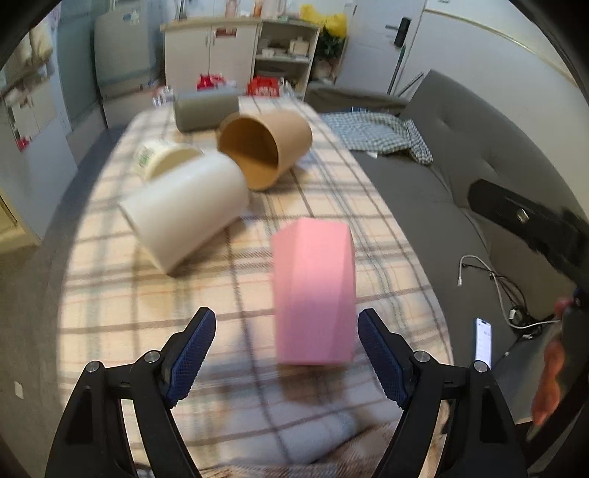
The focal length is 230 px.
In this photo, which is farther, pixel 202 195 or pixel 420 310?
pixel 420 310

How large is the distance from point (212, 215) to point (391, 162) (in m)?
0.823

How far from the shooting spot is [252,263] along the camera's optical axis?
203mm

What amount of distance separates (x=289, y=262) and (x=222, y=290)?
0.230 ft

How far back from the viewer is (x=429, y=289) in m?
0.217

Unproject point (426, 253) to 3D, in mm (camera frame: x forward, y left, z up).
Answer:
(527, -379, -3)

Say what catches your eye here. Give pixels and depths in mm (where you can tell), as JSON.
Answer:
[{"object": "lit phone", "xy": [483, 340]}, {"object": "plaid tablecloth", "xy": [324, 199], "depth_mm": 267}]

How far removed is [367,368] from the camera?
0.163 m

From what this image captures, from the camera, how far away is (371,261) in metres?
0.225

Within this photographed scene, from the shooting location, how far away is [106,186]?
0.739ft

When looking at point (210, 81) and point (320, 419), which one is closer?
point (320, 419)

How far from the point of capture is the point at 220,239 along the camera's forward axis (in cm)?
21.2

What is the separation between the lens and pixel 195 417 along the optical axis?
4.79 inches

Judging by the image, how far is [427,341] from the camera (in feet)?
0.595

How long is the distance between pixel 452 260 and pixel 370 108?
2.811ft

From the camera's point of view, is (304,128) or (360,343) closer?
(360,343)

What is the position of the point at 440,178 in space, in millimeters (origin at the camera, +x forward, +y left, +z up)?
(785, -677, 323)
